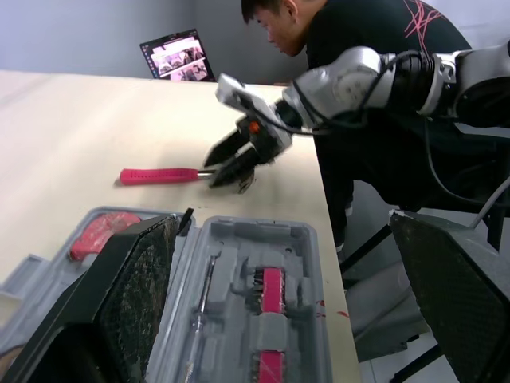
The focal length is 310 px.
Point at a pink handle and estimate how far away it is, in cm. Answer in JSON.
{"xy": [179, 175], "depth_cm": 41.2}
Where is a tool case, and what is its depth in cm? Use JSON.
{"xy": [245, 334], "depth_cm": 24.4}
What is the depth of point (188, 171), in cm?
42.0
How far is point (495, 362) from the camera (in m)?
0.061
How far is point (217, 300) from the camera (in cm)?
26.3
